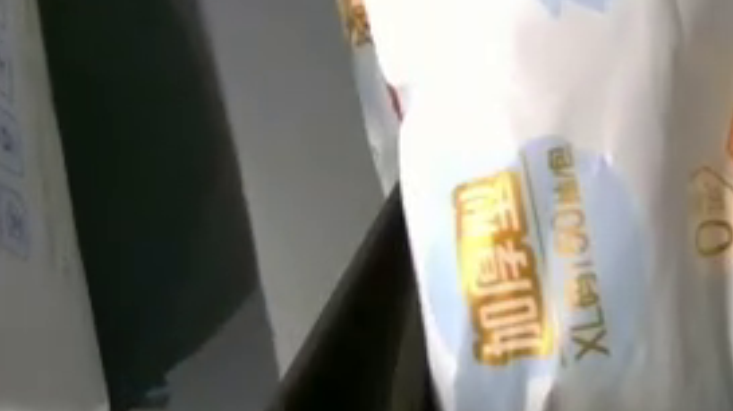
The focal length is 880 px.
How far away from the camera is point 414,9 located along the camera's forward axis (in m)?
0.10

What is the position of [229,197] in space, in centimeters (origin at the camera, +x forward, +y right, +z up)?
(19.2, -2.7, 0.2)

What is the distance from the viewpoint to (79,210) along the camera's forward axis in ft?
0.64

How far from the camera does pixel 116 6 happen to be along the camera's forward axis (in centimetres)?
20.7

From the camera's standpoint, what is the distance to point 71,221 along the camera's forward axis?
0.19 metres

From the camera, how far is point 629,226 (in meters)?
0.08

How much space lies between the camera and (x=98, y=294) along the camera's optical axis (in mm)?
188

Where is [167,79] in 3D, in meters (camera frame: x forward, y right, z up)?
(0.201, -0.041, 0.027)

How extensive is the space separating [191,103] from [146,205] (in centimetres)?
2.4

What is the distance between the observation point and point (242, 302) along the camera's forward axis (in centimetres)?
18.4

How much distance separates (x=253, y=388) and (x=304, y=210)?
37 millimetres

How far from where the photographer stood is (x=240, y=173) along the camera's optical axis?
0.634 ft

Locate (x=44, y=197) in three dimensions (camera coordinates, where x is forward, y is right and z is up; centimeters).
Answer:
(17.5, -5.6, 0.1)

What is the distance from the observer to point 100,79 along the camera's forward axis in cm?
20.3
